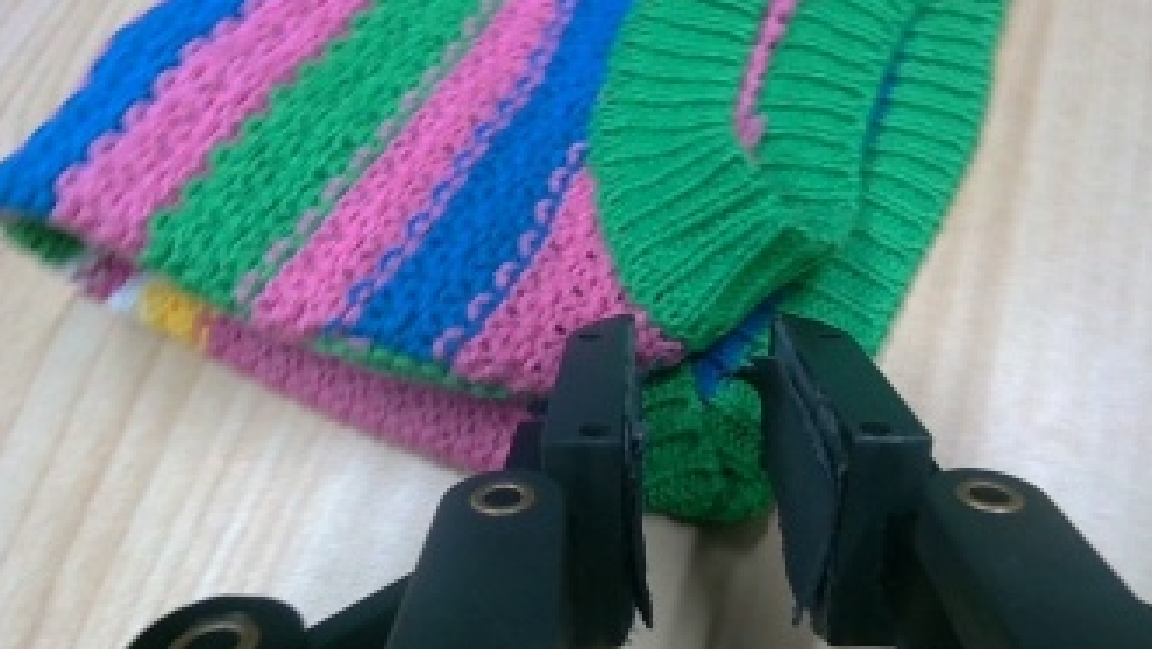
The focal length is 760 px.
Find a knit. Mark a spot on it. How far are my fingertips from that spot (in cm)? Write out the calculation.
Where the fingertips would meet: at (717, 408), depth ~ 11.2 cm
Knit: at (375, 176), depth ~ 12.2 cm
Ahead = object depth - fingertip depth = 12.2 - 11.2 = 1.0 cm
Right of the fingertips ~ -5.4 cm
Down from the fingertips ~ -3.7 cm
Total distance = sqrt(ahead**2 + right**2 + down**2) = sqrt(1.0**2 + (-5.4)**2 + (-3.7)**2) = 6.6 cm
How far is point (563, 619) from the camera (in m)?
0.06
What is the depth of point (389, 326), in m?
0.11
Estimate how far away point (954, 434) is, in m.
0.11
